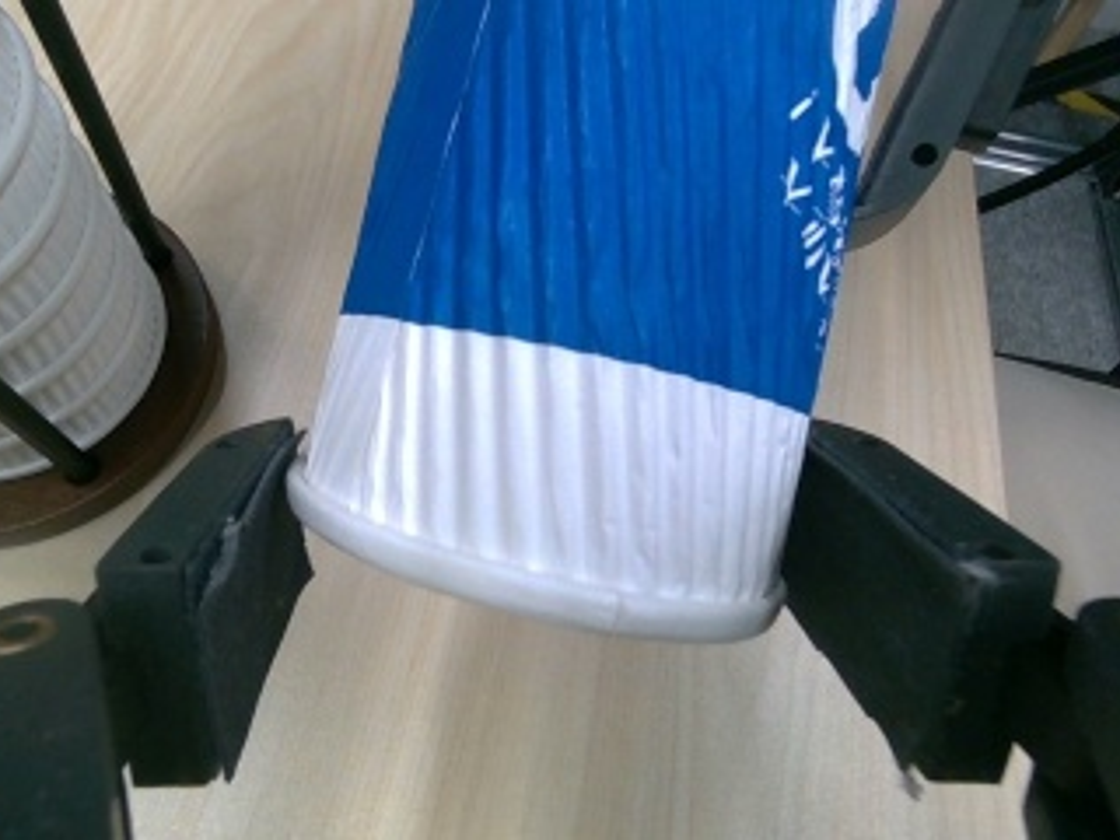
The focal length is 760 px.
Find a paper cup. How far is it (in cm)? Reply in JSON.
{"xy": [551, 463], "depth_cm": 6.9}
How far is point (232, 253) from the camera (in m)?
0.23
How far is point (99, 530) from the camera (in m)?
0.19
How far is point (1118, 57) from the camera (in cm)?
98.3
